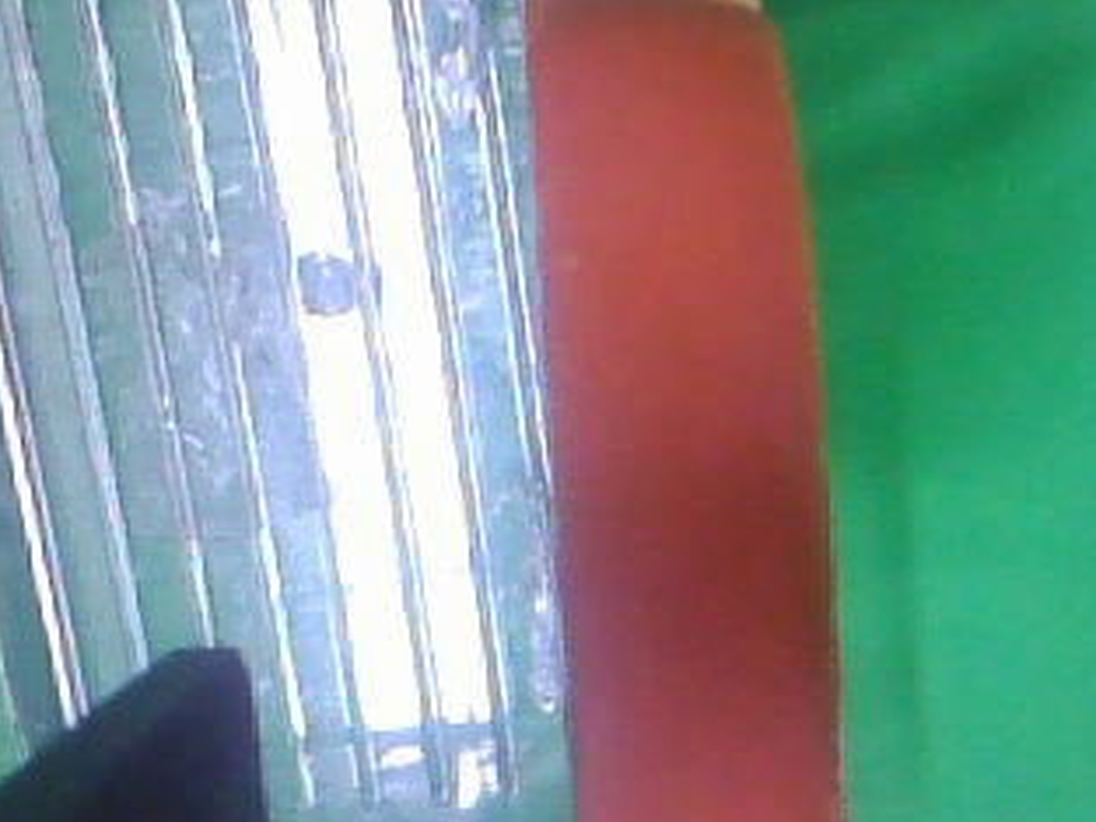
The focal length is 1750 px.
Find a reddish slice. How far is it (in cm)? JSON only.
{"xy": [677, 246], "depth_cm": 12.3}
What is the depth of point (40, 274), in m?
0.261
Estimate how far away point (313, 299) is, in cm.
26.1
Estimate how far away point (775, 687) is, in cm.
12.8
